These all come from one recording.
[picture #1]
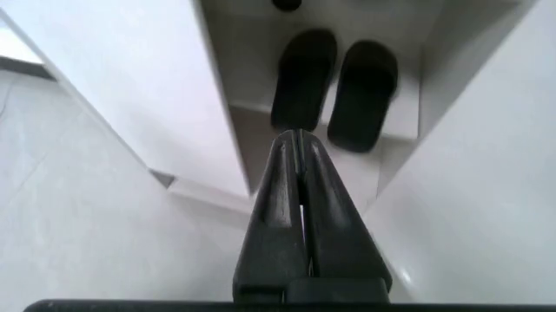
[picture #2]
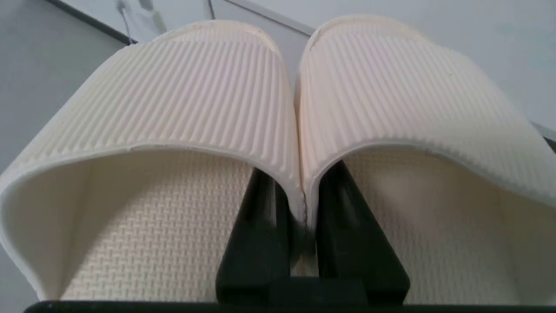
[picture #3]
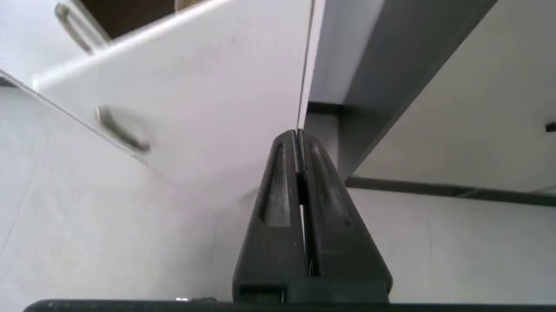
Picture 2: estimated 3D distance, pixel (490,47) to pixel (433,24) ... 65 mm
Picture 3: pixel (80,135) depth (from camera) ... 1091 mm
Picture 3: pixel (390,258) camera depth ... 1043 mm
